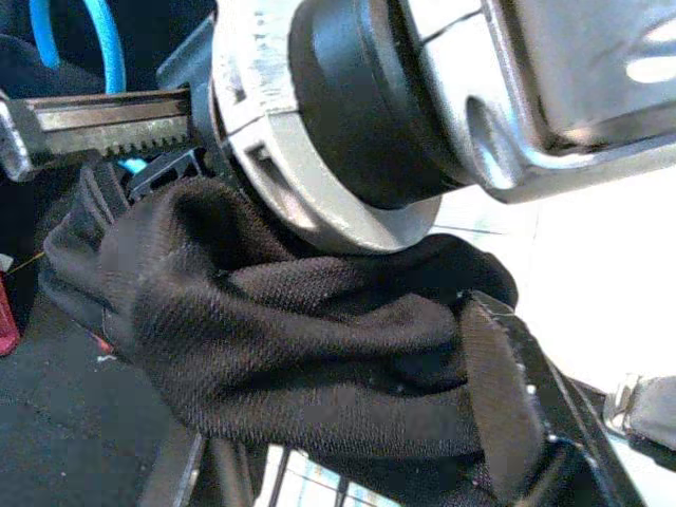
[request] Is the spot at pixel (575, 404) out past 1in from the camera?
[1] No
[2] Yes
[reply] 2
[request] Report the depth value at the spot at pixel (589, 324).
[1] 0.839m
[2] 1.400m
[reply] 1
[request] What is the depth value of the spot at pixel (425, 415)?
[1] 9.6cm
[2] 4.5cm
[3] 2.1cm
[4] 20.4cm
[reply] 1
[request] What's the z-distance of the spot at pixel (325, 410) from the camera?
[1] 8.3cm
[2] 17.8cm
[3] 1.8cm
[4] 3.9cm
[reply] 1
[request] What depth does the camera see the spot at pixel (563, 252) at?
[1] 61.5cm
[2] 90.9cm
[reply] 2
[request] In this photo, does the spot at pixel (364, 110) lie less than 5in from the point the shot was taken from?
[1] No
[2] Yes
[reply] 2
